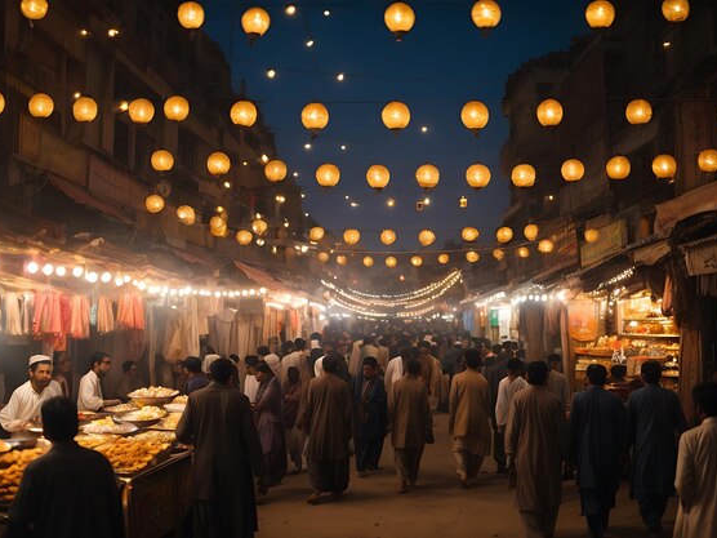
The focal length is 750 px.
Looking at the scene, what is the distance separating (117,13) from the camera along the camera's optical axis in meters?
21.5

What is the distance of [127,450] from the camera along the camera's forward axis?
732 cm

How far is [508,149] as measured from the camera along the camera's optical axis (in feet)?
121

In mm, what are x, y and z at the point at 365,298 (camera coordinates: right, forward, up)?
(346, 36877, -1453)

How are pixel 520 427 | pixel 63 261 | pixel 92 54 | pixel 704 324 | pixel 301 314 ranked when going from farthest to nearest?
1. pixel 301 314
2. pixel 92 54
3. pixel 704 324
4. pixel 63 261
5. pixel 520 427

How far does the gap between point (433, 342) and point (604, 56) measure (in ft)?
36.8

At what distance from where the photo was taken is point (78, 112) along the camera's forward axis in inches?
524

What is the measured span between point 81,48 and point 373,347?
10391 mm

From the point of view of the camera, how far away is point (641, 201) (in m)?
20.4

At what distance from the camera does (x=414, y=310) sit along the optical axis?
4361cm

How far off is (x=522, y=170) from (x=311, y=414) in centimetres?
723

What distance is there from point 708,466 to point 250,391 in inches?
338

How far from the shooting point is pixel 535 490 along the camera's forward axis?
7.87 metres

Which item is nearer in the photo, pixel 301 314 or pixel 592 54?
pixel 592 54

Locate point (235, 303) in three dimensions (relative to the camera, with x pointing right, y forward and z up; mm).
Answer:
(-3348, 20452, -947)

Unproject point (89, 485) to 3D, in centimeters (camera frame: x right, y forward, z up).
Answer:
(-168, 471, -136)

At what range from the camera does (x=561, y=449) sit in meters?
8.12

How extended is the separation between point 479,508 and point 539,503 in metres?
2.15

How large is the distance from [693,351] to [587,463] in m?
4.19

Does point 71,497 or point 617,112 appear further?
point 617,112

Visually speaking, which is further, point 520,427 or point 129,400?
point 129,400

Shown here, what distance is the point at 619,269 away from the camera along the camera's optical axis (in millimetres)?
13939

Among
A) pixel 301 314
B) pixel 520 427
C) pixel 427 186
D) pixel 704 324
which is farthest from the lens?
pixel 301 314
